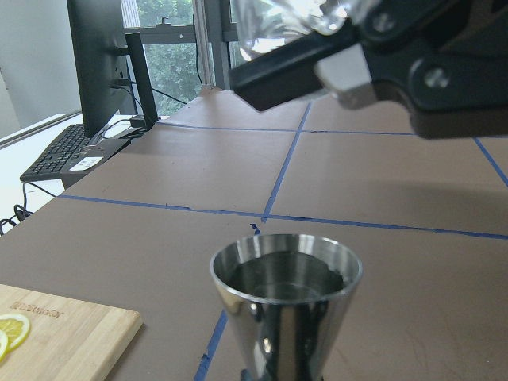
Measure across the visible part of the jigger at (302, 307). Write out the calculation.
True size ≈ 3.6 cm
Endpoints: (225, 307), (347, 307)
Size in pixels = 347 - 225 = 122 px
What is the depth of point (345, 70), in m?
0.10
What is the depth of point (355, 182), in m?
0.68
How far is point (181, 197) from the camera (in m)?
0.66
